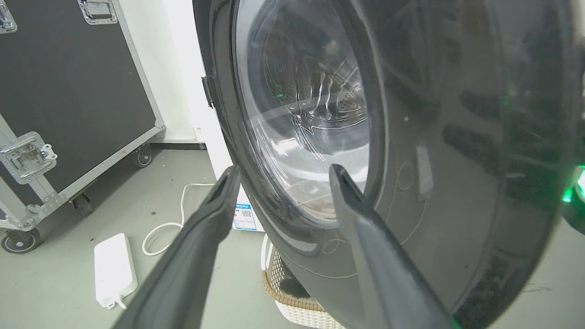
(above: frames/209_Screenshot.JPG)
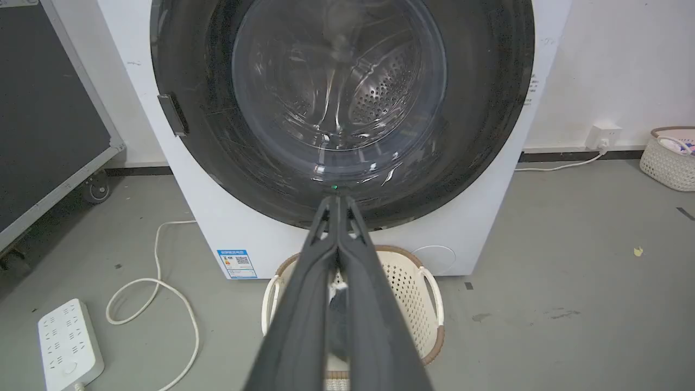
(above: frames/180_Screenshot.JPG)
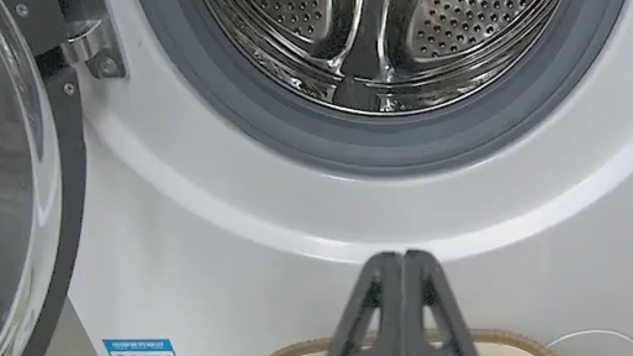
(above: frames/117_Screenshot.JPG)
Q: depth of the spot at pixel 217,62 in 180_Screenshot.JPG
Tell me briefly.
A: Roughly 354 millimetres.
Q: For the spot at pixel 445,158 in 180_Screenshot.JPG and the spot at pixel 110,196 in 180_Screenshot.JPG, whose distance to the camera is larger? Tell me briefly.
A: Looks like the spot at pixel 110,196 in 180_Screenshot.JPG.
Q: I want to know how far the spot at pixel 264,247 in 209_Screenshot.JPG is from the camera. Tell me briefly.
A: That's 469 millimetres.
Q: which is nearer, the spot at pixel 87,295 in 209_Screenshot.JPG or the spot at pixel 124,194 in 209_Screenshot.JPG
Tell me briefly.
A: The spot at pixel 87,295 in 209_Screenshot.JPG, I think.
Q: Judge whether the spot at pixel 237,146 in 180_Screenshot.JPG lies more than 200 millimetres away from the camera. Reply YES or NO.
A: YES.
